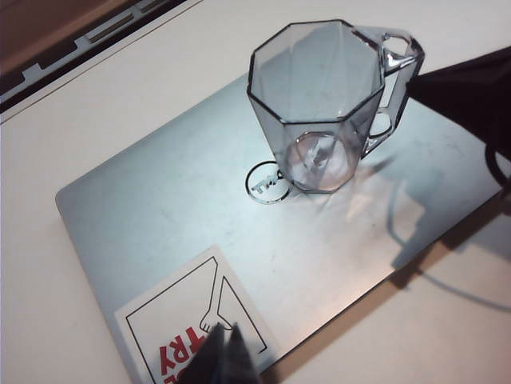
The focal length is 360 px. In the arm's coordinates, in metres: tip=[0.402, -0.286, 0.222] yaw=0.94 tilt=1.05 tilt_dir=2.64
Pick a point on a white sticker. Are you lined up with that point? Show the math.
White sticker: pixel (165, 323)
Where the gripper would land, going straight down: (300, 382)
Error right in the image ≈ -0.093 m
Error up in the image ≈ 0.035 m
Image right, in the arm's axes = (cos(yaw), sin(yaw)) = (cos(0.94), sin(0.94)) = (0.590, 0.808)
Image up, in the arm's axes = (-sin(yaw), cos(yaw)) = (-0.808, 0.590)
Move = error right × image right + error up × image up = -0.093 × (0.590, 0.808) + 0.035 × (-0.808, 0.590) = (-0.083, -0.054) m
Target = tip + move = (0.402, -0.286) + (-0.083, -0.054) = (0.319, -0.340) m
Length of the move = √((-0.083)² + (-0.054)²) = 0.099 m
Lined up (within 0.02 m)? 0.099 ≥ 0.02, so no
